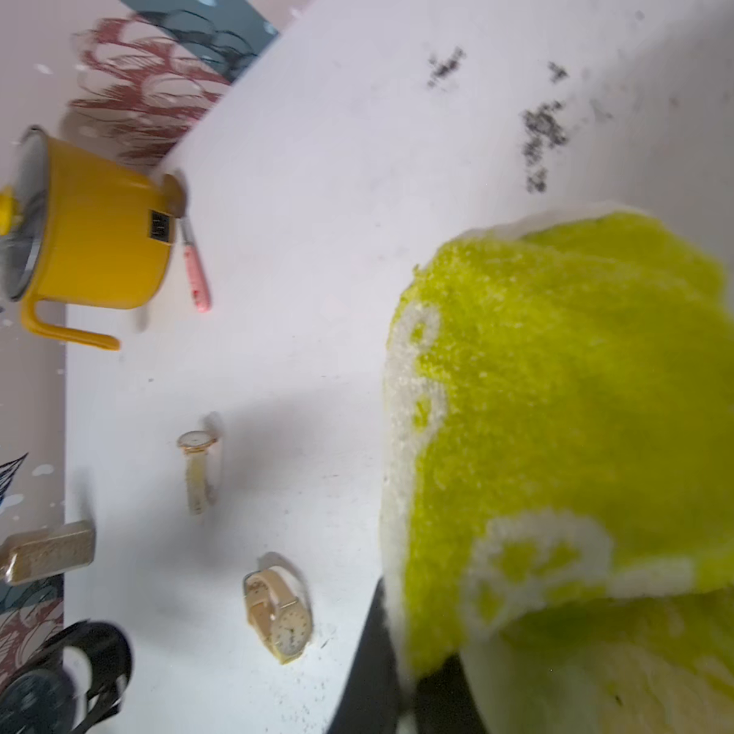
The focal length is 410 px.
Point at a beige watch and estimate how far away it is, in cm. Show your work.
Position in the image: (277, 613)
Edges: (249, 574), (302, 651)
Apparent span = sqrt((302 - 249)^2 + (651 - 574)^2) = 93 px
True span: about 7.3 cm
Distance = focal length * true span / apparent span = 410 * 7.3 / 93 = 32.2 cm
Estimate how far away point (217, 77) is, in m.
0.459
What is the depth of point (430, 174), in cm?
27.8
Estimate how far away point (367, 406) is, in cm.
29.8
